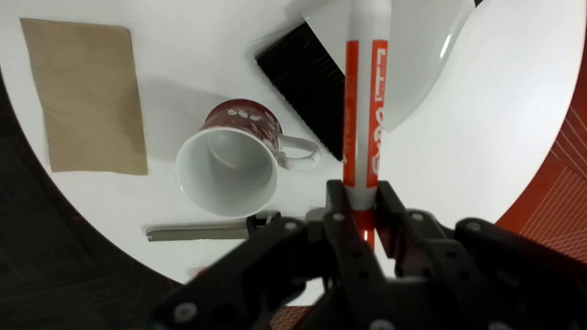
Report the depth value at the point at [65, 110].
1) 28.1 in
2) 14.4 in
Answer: 2
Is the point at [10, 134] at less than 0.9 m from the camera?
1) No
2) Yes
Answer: 1
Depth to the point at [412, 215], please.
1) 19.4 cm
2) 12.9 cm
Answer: 2
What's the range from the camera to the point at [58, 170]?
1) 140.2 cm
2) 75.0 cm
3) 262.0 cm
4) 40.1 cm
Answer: 4
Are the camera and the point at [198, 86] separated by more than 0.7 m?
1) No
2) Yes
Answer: 1
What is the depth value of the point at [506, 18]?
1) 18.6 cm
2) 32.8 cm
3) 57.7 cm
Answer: 2
